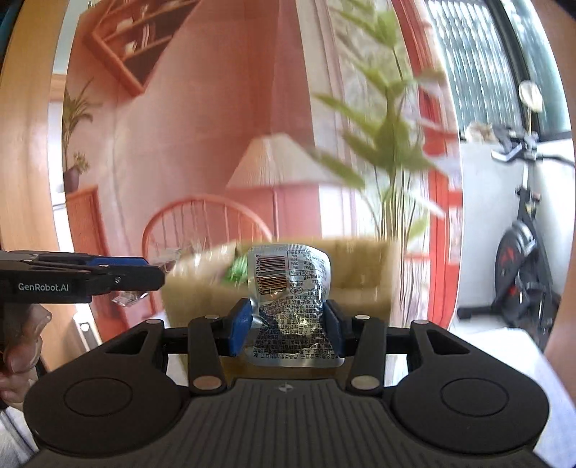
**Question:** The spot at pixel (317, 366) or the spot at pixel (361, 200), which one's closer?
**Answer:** The spot at pixel (317, 366).

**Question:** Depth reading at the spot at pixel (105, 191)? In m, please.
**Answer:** Around 0.666 metres.

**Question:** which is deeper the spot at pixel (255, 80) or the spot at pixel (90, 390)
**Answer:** The spot at pixel (255, 80).

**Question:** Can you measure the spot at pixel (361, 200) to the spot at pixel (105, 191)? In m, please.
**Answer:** Around 0.728 metres.

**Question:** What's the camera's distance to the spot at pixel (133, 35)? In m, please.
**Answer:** Around 0.551 metres.

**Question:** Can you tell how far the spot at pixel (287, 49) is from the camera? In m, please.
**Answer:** Around 0.546 metres.

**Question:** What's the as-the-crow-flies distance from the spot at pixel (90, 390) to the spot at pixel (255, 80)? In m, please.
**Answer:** Around 0.678 metres.

